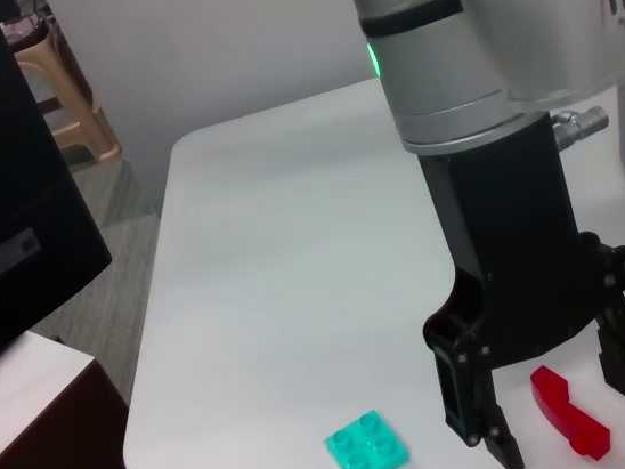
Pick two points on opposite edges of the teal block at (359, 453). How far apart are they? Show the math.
Real size ≈ 3.0 cm
Opposite edges: (340, 467), (392, 433)
Apparent size = √((392 − 340)² + (467 − 433)²) = 62 px
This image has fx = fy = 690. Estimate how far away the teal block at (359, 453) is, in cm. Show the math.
Depth = focal length × real size / apparent size = 690 × 3.0 / 62 = 33.4 cm
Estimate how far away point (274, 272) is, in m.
0.479
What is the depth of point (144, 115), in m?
0.700
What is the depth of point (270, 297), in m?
0.460
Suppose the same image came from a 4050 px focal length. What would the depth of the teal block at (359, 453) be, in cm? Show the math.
Depth = focal length × real size / apparent size = 4050 × 3.0 / 62 = 196.0 cm
